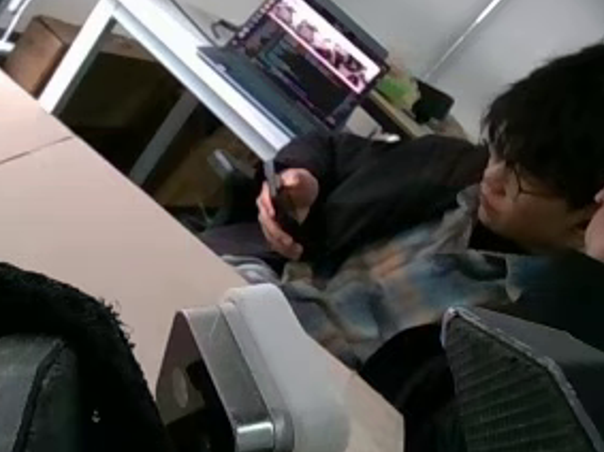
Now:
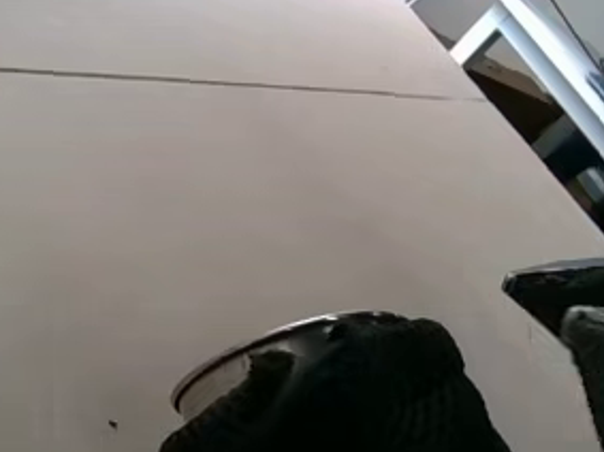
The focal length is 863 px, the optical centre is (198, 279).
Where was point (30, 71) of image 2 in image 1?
out of view
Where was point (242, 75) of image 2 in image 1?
out of view
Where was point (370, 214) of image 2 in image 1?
out of view
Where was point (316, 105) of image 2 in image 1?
out of view
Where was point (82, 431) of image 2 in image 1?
out of view
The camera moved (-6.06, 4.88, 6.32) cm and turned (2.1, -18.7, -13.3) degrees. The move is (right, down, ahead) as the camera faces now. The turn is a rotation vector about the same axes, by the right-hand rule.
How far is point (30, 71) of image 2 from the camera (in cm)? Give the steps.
Match in image 1: out of view, so can't triangulate
Depth by eye ≈ 26.2 cm
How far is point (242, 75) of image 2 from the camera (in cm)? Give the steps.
Match in image 1: out of view, so can't triangulate
Depth by eye ≈ 36.7 cm
